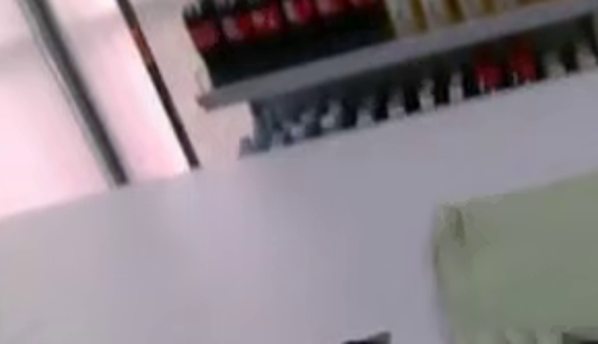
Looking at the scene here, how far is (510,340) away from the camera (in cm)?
35.7

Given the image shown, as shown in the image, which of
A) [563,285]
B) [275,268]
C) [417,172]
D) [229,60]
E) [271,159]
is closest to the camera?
[563,285]

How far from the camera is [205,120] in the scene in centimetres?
215.3

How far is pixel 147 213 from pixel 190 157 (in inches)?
30.83

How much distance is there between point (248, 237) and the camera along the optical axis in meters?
0.62

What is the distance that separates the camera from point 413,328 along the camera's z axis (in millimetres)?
415

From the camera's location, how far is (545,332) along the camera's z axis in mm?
349

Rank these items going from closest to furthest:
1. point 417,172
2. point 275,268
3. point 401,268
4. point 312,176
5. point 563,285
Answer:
point 563,285 → point 401,268 → point 275,268 → point 417,172 → point 312,176

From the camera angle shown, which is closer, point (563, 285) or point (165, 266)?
point (563, 285)

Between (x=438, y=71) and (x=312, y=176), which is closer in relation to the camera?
(x=312, y=176)

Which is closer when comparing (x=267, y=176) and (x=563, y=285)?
(x=563, y=285)

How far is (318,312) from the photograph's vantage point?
1.544ft

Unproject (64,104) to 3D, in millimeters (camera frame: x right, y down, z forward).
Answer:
(-731, -216, 2381)

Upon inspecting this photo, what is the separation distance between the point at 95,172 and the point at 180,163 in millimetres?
300

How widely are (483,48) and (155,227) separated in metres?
1.07

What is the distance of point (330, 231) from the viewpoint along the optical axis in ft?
1.87

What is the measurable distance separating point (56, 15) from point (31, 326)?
183.3cm

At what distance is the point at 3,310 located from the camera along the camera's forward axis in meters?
0.67

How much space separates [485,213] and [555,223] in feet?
0.20

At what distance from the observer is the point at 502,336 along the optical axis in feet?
1.19

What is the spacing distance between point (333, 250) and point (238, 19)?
102.9 cm

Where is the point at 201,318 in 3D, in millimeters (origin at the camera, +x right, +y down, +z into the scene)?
(-69, 109, 525)

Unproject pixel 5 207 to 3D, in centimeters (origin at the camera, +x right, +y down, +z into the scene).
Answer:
(-99.7, 12.5, 260.5)
